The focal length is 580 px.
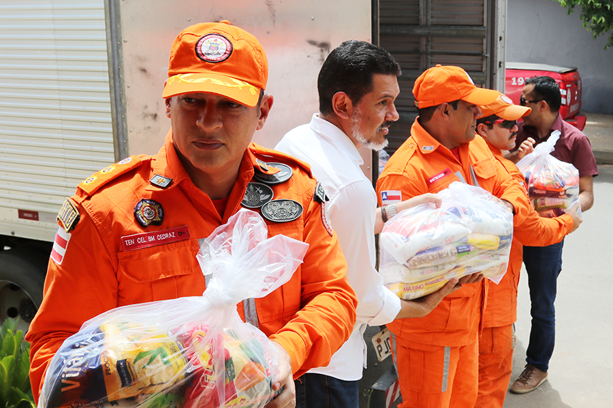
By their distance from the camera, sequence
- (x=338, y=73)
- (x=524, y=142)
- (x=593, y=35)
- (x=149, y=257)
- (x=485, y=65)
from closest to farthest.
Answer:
(x=149, y=257), (x=338, y=73), (x=524, y=142), (x=485, y=65), (x=593, y=35)

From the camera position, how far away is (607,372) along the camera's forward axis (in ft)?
13.9

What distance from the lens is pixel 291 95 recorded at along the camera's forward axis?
3.23 m

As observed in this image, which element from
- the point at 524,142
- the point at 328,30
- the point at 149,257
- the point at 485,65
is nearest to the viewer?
the point at 149,257

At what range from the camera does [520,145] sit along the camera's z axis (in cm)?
390

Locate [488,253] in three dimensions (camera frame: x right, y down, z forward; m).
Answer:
(0.84, 0.23, 2.66)

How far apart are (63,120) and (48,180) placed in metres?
0.40

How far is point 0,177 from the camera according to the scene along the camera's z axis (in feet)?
12.2

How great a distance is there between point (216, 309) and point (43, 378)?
1.42 ft

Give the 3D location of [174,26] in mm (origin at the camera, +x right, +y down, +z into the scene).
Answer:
(-692, -927, 3008)

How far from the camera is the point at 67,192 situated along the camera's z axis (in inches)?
136

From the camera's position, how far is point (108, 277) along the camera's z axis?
1.38 metres

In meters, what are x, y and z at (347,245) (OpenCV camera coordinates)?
(0.15, 0.15, 2.07)

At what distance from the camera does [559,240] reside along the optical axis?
3355 mm

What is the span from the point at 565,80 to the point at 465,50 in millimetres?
6368

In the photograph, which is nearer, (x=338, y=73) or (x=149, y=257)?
(x=149, y=257)

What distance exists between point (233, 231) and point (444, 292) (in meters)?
1.49

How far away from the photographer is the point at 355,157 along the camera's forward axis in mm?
2320

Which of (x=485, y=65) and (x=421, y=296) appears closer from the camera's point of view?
(x=421, y=296)

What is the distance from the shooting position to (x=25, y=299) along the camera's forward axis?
4.04 m

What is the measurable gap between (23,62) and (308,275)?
273cm

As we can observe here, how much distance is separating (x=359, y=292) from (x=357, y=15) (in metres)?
1.69
